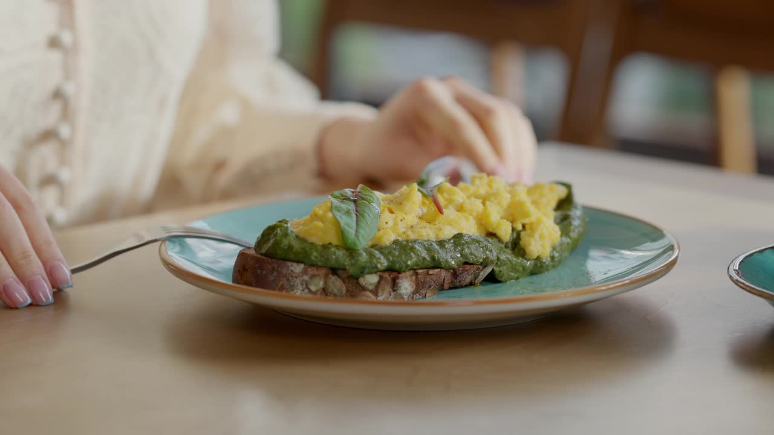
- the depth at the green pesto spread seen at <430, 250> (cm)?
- Around 62 centimeters.
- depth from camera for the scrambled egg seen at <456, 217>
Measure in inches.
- Close to 25 inches.
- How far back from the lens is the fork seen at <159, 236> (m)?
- Around 0.68 meters.
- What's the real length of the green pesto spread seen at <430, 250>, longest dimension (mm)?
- I make the green pesto spread seen at <430, 250> about 159 millimeters.
